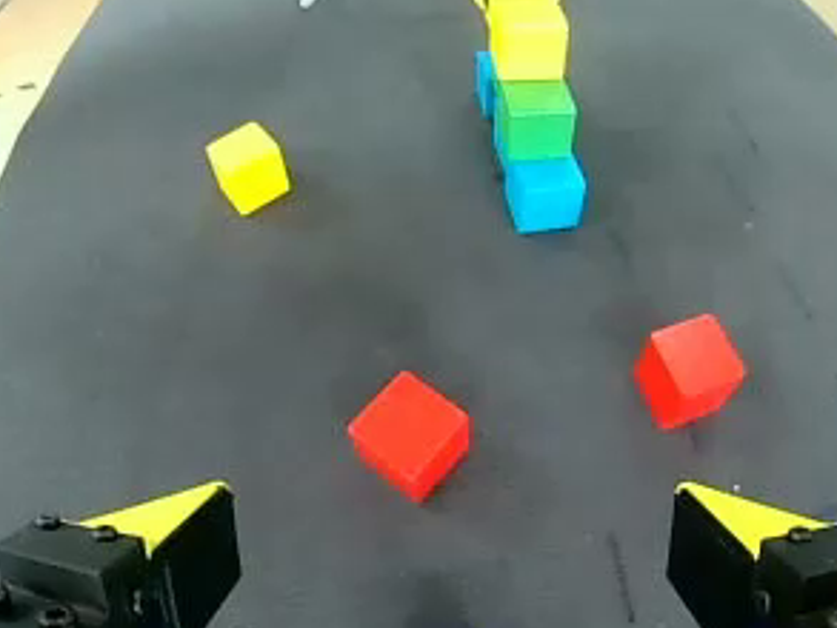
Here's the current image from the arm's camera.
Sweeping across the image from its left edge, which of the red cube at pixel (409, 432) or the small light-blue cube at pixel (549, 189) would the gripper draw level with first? the red cube
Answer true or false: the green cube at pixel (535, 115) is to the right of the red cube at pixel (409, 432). true
